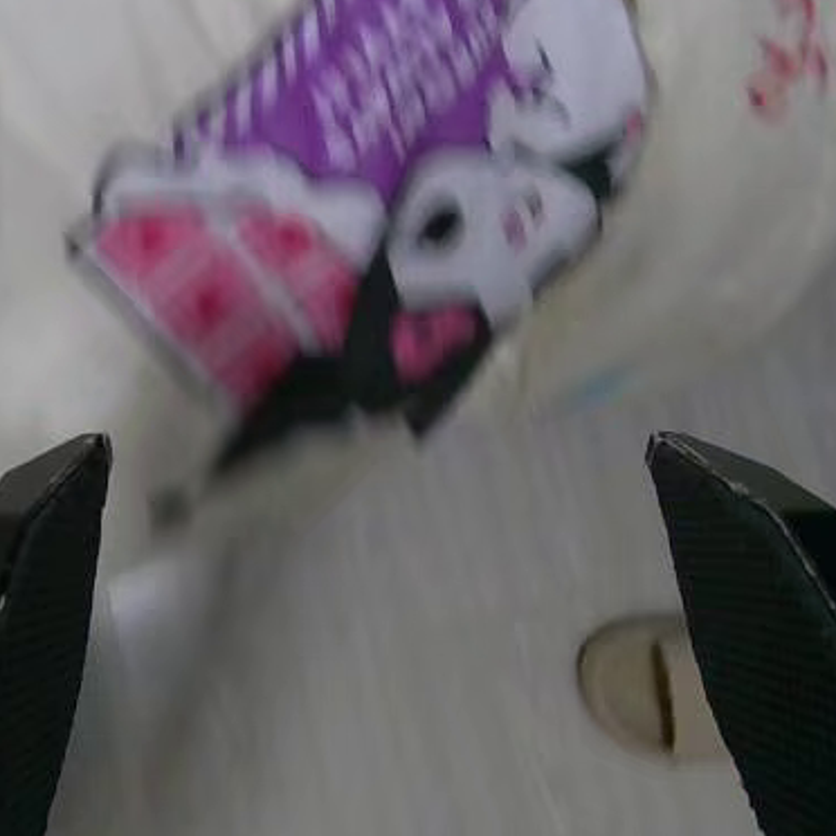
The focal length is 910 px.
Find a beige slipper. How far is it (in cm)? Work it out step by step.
Position in the image: (641, 684)
Endpoints: (620, 620), (664, 755)
Size in the image = √((664 − 620)² + (755 − 620)²) = 142 px
True size ≈ 9.8 cm
Depth = focal length × true size / size in the image = 910 × 9.8 / 142 = 62.8 cm
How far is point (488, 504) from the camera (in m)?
0.68
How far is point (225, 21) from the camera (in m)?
0.28
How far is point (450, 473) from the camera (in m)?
0.68
